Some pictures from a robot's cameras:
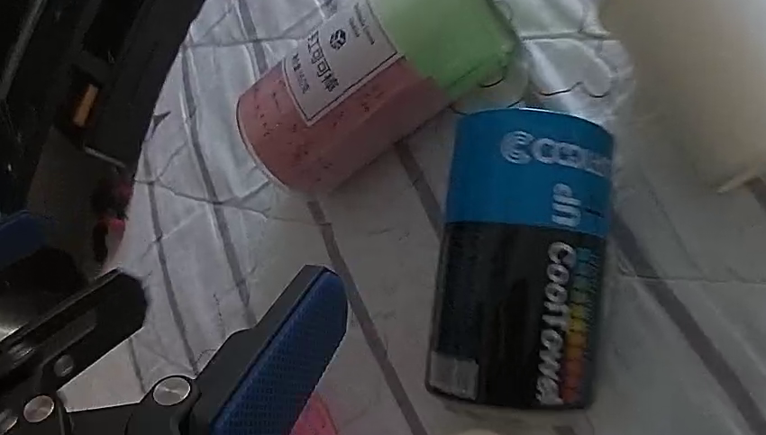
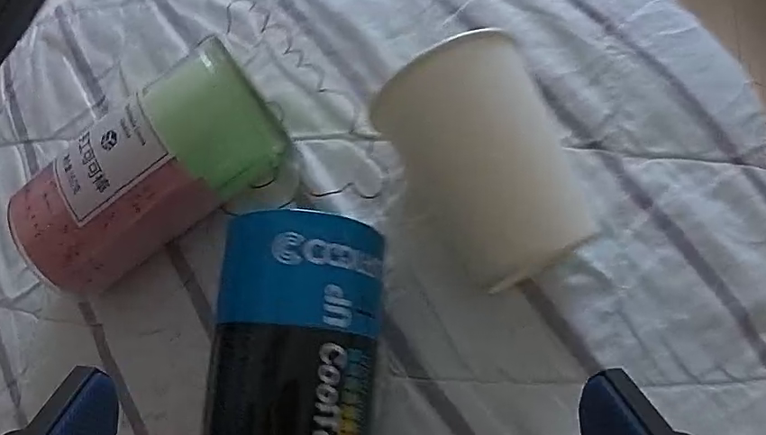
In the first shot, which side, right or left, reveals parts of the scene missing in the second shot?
Left.
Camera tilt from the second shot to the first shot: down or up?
Down.
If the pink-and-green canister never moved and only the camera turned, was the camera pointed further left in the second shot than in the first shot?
No.
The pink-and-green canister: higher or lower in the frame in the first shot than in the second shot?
Higher.
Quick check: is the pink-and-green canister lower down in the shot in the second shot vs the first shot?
Yes.
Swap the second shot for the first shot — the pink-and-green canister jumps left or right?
Right.
